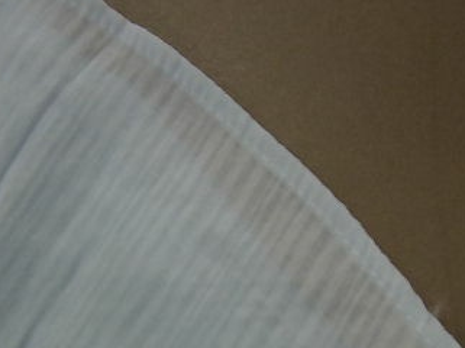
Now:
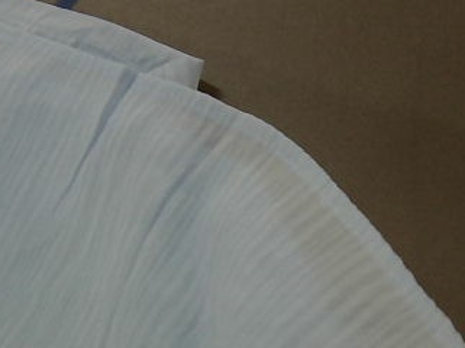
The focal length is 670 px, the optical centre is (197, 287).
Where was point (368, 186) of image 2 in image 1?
[360, 124]
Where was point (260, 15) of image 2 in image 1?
out of view
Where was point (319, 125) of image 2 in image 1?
[295, 44]
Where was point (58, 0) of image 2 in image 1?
out of view
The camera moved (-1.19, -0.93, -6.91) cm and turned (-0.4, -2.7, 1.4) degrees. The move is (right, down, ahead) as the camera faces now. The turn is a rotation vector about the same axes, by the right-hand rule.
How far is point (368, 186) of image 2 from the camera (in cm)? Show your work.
Same point in image 1: (360, 124)
Lens distortion: small
Corrected for the turn = (360, 124) rotated by (0.4, 2.7, -1.4) degrees = (390, 113)
Shift in y = 113 − 186 = -73 px
Pixels from centre = 113 − 287 = -174 px
Depth = (focal length × move down − pixels from centre × move ahead) / shift = (670 × (-0.93) − (-174) × (-6.91)) / (-73) = (-623.1 − 1202.34) / (-73) = -1825.44 / (-73) = 25.0 cm
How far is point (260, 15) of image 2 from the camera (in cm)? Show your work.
Same point in image 1: out of view, so can't triangulate
Depth by eye ≈ 28.0 cm
